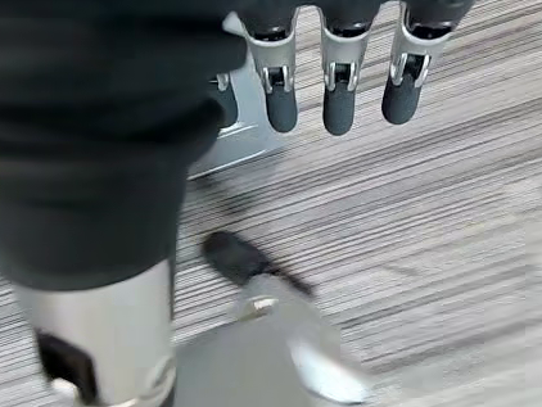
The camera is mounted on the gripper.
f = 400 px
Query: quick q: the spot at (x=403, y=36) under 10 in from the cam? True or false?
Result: true
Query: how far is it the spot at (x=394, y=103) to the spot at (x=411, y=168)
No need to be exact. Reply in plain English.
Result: distance from the spot at (x=394, y=103) to the spot at (x=411, y=168) is roughly 17 in
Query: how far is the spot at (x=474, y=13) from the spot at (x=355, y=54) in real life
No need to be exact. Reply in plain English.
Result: The actual distance between the spot at (x=355, y=54) and the spot at (x=474, y=13) is close to 23 in.
